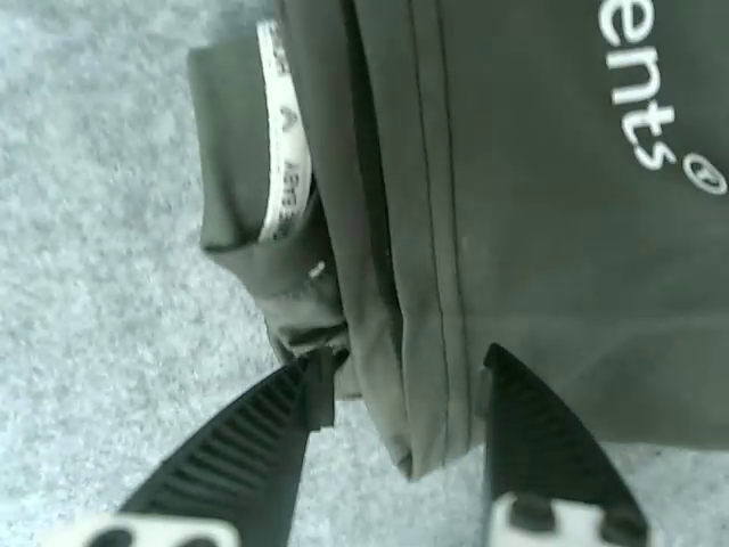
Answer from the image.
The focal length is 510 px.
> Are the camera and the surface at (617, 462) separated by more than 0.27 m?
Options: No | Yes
No
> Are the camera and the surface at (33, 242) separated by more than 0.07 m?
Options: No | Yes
Yes
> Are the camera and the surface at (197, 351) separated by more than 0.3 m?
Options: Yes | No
No
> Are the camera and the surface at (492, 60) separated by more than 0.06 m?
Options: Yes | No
Yes
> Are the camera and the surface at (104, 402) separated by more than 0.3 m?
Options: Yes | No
No
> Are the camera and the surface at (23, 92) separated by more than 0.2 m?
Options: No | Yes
No
